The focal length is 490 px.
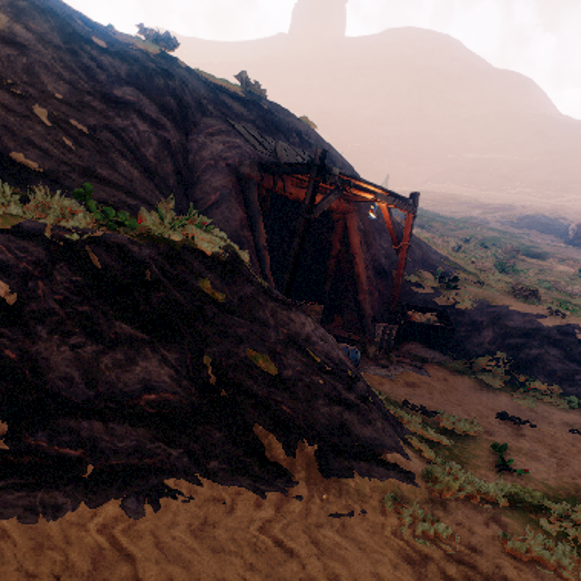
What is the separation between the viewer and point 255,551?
3.99 metres

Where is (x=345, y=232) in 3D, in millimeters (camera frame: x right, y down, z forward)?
(1892, -1931, 17786)

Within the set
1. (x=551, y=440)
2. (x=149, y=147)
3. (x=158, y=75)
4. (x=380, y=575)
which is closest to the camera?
(x=380, y=575)

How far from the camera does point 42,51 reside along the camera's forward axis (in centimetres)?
1188

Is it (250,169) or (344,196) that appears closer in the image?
(250,169)

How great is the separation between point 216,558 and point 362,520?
5.43 feet

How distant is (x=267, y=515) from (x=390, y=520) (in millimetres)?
1353

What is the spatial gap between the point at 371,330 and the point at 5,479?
44.4ft

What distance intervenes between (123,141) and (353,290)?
907 centimetres

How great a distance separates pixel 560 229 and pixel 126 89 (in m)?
62.5

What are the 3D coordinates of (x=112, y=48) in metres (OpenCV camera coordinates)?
(-4.67, -6.20, 13.42)

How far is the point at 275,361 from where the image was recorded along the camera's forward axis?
6278mm

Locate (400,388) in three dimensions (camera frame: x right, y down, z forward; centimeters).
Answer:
(259, 237, 1156)

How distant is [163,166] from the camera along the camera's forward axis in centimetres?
1219

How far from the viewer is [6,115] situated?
30.3 feet

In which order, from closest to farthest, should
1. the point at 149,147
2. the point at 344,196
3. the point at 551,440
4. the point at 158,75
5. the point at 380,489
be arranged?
the point at 380,489, the point at 551,440, the point at 149,147, the point at 158,75, the point at 344,196

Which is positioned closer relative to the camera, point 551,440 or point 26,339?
point 26,339

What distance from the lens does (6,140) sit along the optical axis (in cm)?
863

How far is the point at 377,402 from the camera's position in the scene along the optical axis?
24.4 ft

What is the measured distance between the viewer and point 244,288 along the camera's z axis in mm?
7099

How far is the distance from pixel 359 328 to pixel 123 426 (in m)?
12.8

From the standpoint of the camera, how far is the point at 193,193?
12.9 m

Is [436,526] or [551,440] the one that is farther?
[551,440]
